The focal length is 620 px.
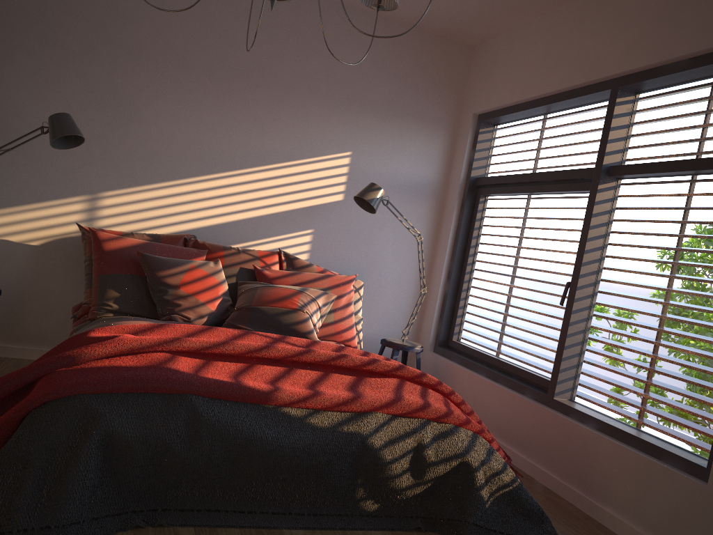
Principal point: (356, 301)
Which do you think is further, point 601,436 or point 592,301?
point 592,301

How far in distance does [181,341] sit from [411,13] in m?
3.25

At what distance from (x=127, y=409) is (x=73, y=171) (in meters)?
2.50

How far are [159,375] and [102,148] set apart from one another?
95.7 inches

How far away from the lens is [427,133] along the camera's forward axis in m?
4.99

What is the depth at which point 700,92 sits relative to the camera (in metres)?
3.12

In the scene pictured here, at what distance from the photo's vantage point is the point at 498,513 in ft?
8.93

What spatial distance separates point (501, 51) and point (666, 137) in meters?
1.76

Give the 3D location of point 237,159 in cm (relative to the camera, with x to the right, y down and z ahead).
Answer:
(-87, -104, 451)

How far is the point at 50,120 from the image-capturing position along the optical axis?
139 inches

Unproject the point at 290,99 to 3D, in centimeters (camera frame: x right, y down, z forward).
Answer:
(-49, -150, 458)

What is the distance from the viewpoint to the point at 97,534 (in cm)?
213

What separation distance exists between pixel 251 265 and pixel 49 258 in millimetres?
1350

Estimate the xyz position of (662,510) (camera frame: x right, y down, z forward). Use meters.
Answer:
(1.38, 0.95, 2.79)

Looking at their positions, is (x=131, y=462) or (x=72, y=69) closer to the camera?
(x=131, y=462)

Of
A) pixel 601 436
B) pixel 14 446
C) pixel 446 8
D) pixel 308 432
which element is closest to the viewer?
pixel 14 446

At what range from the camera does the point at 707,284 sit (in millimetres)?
2933

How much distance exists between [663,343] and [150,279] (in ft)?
9.35

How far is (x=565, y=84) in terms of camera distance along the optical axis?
3858 millimetres

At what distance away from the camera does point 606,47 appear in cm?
355

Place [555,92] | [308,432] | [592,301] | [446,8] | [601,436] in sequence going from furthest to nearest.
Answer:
[446,8]
[555,92]
[592,301]
[601,436]
[308,432]

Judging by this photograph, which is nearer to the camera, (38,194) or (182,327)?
(182,327)

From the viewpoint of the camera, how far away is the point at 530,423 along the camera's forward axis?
3729mm
